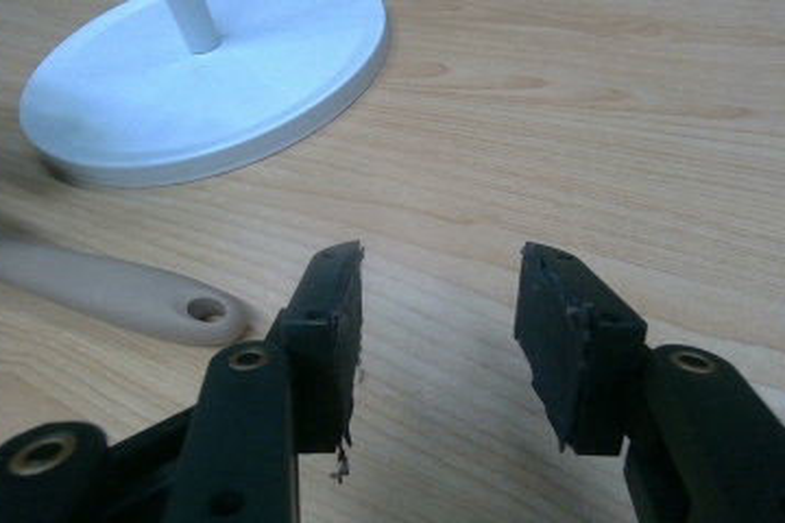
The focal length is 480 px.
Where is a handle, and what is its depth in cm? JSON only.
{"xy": [149, 299], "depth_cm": 15.7}
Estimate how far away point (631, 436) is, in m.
0.073
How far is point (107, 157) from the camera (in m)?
0.218
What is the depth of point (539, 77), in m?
0.229
